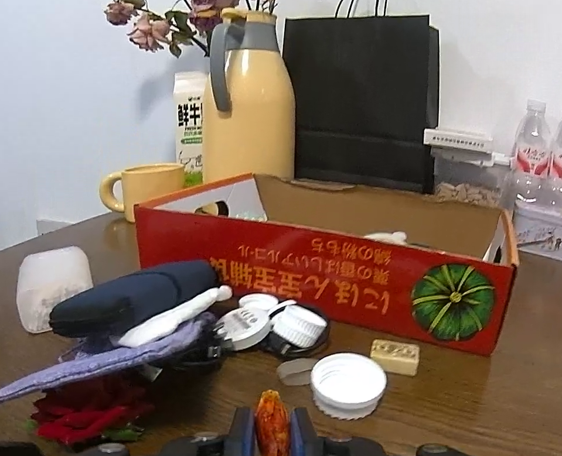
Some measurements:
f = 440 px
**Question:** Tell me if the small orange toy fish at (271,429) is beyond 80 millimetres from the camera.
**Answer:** Yes.

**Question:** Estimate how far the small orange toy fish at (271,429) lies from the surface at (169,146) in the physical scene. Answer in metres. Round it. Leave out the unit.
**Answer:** 0.95

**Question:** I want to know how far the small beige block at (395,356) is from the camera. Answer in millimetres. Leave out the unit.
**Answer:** 260

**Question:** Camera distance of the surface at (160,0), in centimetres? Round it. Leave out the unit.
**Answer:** 91

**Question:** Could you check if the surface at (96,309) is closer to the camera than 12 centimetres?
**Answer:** No.

